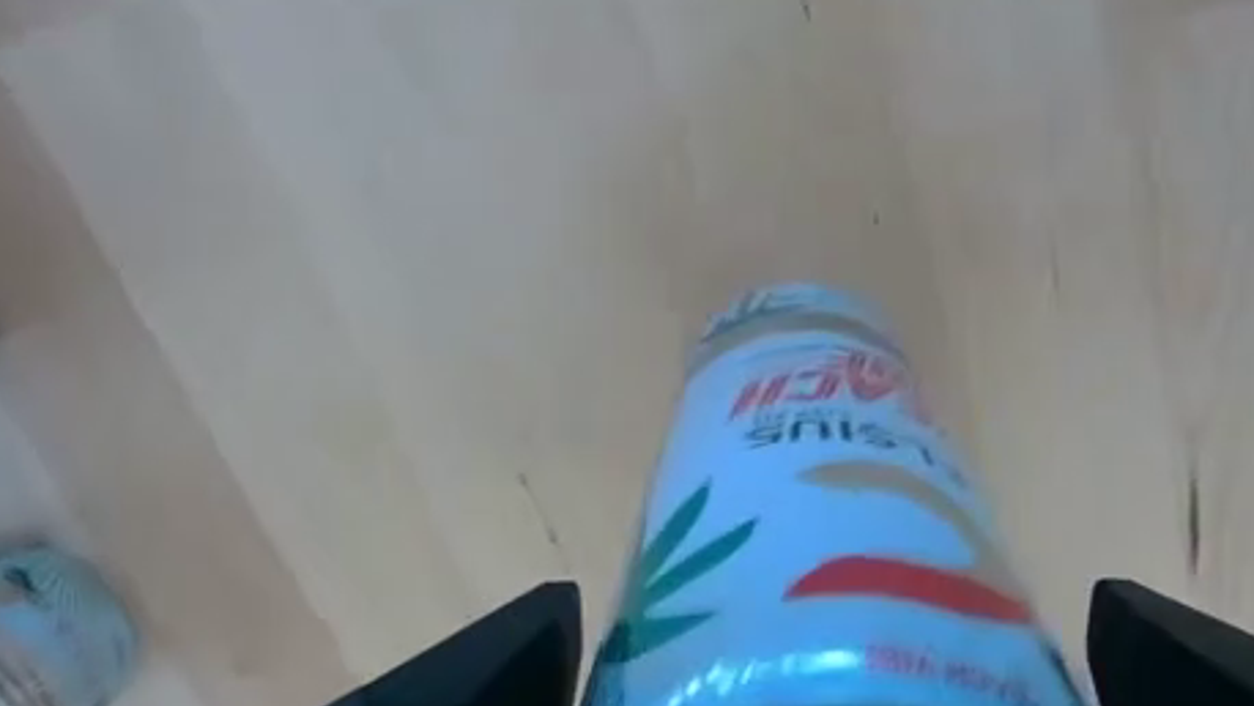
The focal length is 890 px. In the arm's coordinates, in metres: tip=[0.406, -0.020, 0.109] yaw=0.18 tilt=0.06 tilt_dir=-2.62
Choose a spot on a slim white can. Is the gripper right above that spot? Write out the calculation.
Slim white can: at (833, 644)
Spot straight below the gripper: (823, 618)
Gap right in the picture ≈ -0.001 m
Gap up in the picture ≈ 0.016 m (as if seen from straight overhead; perspective puts the point's pixel below the landing spot)
Picture right, in the arm's axes = (cos(yaw), sin(yaw)) = (cos(0.18), sin(0.18)) = (0.984, 0.179)
Picture up, in the arm's axes = (-sin(yaw), cos(yaw)) = (-0.179, 0.984)
Move = gap right * picture right + gap up * picture up = -0.001 * (0.984, 0.179) + 0.016 * (-0.179, 0.984) = (-0.004, 0.016) m
New position = tip + move = (0.406, -0.020) + (-0.004, 0.016) = (0.402, -0.004) m
Length of the move = sqrt((-0.004)^2 + 0.016^2) = 0.016 m
Lined up (within 0.02 m)? 0.016 < 0.02, so yes
